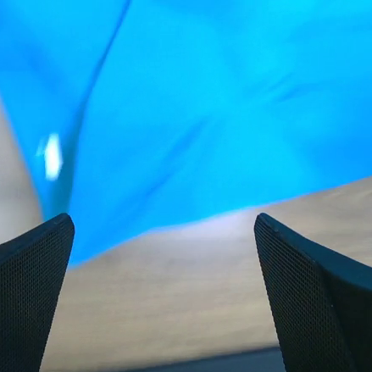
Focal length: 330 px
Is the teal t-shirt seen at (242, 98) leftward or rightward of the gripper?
Right.
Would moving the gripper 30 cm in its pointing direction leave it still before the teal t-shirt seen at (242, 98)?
No.
